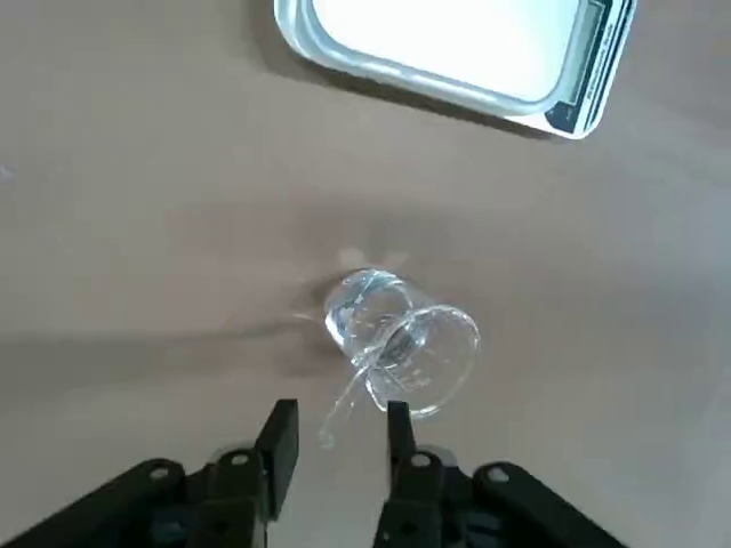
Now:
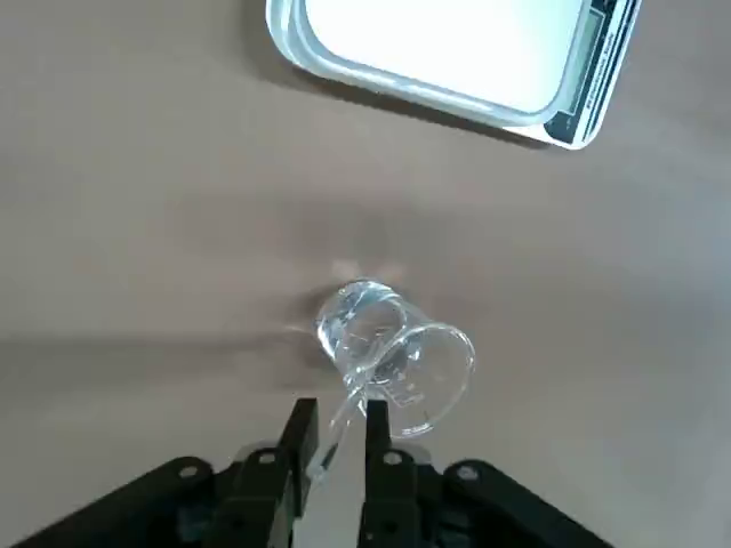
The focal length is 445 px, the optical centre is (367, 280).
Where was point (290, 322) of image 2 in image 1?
[298, 311]
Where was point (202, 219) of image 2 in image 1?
[213, 208]
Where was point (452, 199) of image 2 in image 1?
[456, 188]
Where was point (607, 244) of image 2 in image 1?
[609, 234]
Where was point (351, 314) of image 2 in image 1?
[360, 299]
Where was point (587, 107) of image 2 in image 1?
[588, 98]
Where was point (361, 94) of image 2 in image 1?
[366, 85]
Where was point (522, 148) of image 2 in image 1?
[525, 140]
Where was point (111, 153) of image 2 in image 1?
[125, 143]
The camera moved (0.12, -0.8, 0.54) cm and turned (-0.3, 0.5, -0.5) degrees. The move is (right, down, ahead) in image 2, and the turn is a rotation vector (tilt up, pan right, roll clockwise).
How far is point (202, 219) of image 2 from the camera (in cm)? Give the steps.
Match in image 1: (213, 208)
Lens distortion: small
Without the rotation = (213, 208) rotated by (0.3, -0.5, 0.5) degrees = (209, 204)
Shift in y = 204 - 219 = -15 px
Pixels from centre = 204 - 280 = -76 px
Depth = (focal length · move down - pixels from centre · move ahead) / shift = (445 · (-0.8) - (-76) · 0.54) / (-15) = (-356 - (-41.04)) / (-15) = -314.96 / (-15) = 21.0 cm
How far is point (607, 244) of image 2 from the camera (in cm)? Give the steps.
Match in image 1: (609, 234)
Lens distortion: small
Without the rotation = (609, 234) rotated by (0.3, -0.5, 0.5) degrees = (605, 234)
Shift in y = 234 - 244 = -10 px
Pixels from centre = 234 - 280 = -46 px
Depth = (focal length · move down - pixels from centre · move ahead) / shift = (445 · (-0.8) - (-46) · 0.54) / (-10) = (-356 - (-24.84)) / (-10) = -331.16 / (-10) = 33.1 cm
